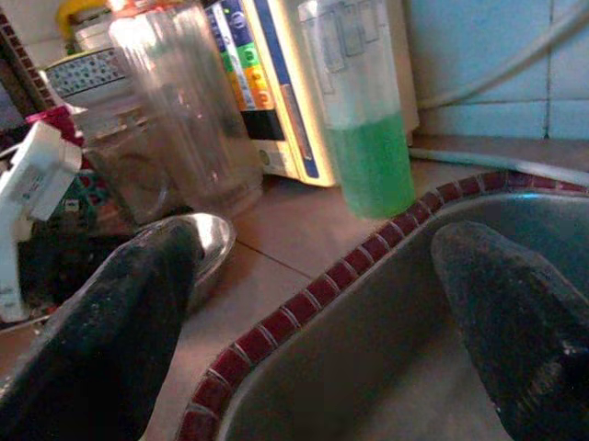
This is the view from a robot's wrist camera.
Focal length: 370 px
range to the soap bottle at (363,118)	10.9 inches
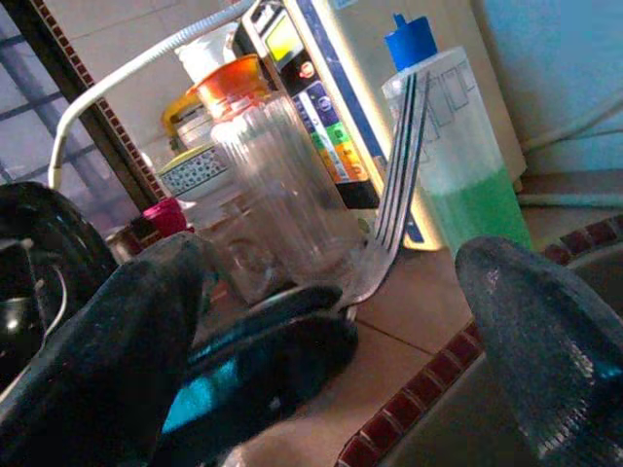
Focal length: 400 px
range to pixel (380,52)	12.1 inches
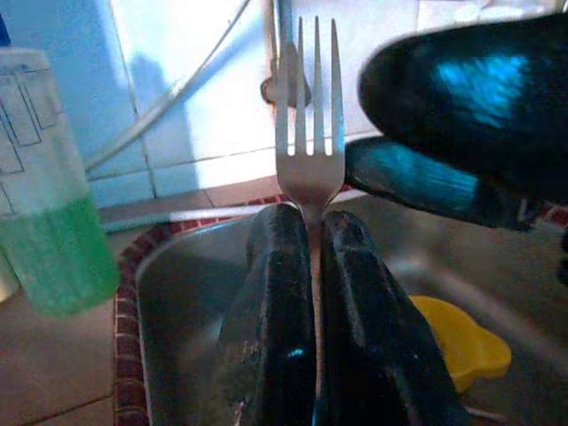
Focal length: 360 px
range to pixel (98,223)	10.5 inches
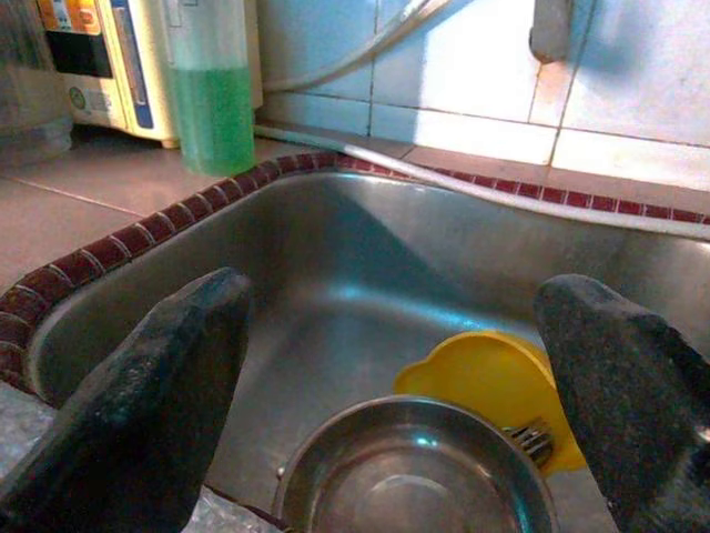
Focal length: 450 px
range to pixel (283,50)	19.5 inches
